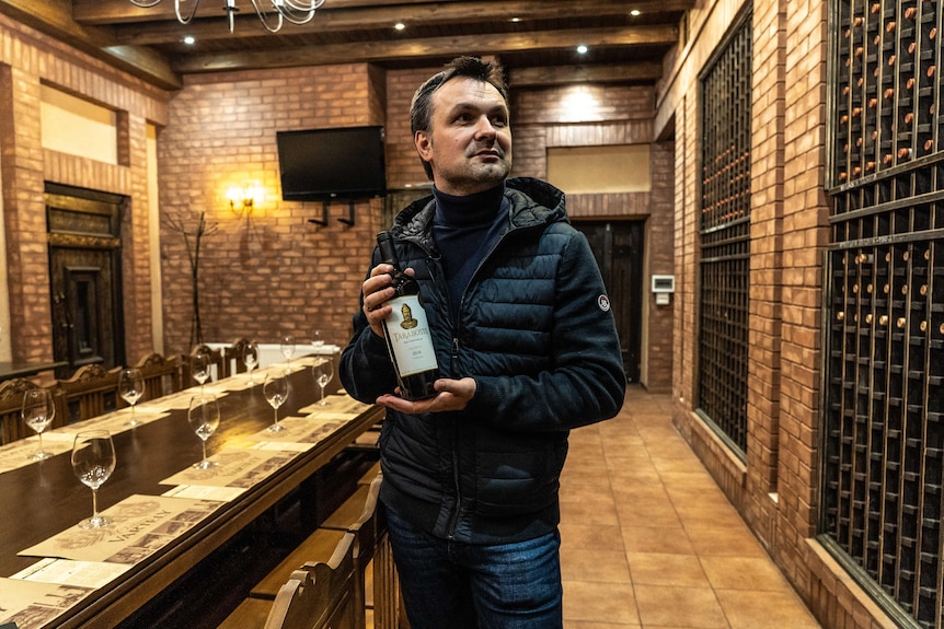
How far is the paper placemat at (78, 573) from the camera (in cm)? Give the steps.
Opposite edges: (11, 578), (131, 565)
True size: about 25.2 cm
Apparent size = sqrt((131 - 11)^2 + (578 - 565)^2) = 121 px
Focal length: about 570 px
Depth = focal length * true size / apparent size = 570 * 25.2 / 121 = 118.7 cm
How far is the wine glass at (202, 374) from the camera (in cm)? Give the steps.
Opposite edges: (205, 352), (201, 392)
True size: about 20.2 cm
Apparent size = sqrt((205 - 201)^2 + (392 - 352)^2) = 40 px
Depth = focal length * true size / apparent size = 570 * 20.2 / 40 = 287.9 cm
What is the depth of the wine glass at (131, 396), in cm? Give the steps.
Opposite edges: (131, 367), (131, 427)
True size: about 25.8 cm
Apparent size = 427 - 367 = 60 px
Depth = focal length * true size / apparent size = 570 * 25.8 / 60 = 245.1 cm
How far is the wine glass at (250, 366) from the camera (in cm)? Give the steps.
Opposite edges: (250, 341), (253, 387)
True size: about 28.3 cm
Apparent size = sqrt((253 - 250)^2 + (387 - 341)^2) = 46 px
Depth = focal length * true size / apparent size = 570 * 28.3 / 46 = 350.7 cm
